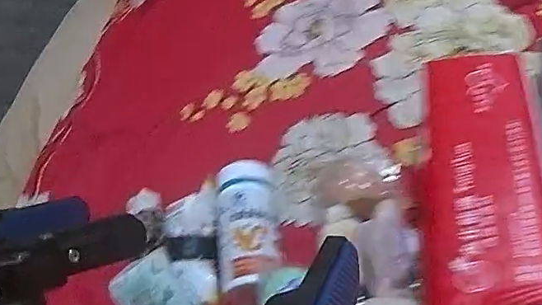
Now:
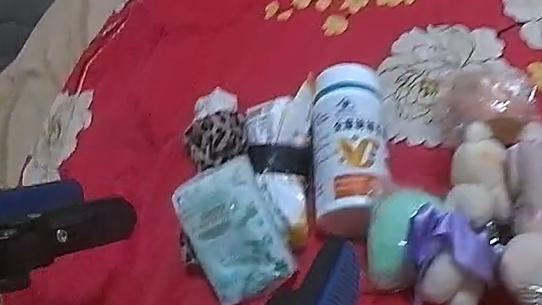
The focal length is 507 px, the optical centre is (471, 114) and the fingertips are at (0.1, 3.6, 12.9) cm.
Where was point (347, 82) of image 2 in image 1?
[241, 177]
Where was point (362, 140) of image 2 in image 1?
[252, 227]
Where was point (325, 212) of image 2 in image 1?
[227, 289]
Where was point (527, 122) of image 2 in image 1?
[383, 199]
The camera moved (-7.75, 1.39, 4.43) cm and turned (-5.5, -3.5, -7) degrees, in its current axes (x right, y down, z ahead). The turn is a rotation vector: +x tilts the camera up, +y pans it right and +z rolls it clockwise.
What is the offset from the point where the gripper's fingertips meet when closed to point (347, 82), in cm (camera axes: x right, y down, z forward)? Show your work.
Match in image 1: (241, 177)
Lens distortion: too large to triangulate
Estimated depth ≈ 33.0 cm
Right of the camera ≈ -8.3 cm
Down from the camera ≈ -2.1 cm
Offset = (right, down, depth) - fingertips = (-8.3, -2.1, 33.0) - (0.1, 3.6, 12.9) = (-8.4, -5.7, 20.1) cm
Would closing now pinch that exact spot? no
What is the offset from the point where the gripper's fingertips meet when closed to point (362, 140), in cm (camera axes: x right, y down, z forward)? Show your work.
Match in image 1: (252, 227)
Lens distortion: too large to triangulate
Estimated depth ≈ 30.6 cm
Right of the camera ≈ -6.8 cm
Down from the camera ≈ 1.6 cm
Offset = (right, down, depth) - fingertips = (-6.8, 1.6, 30.6) - (0.1, 3.6, 12.9) = (-6.9, -2.0, 17.7) cm
Would closing now pinch that exact spot? no
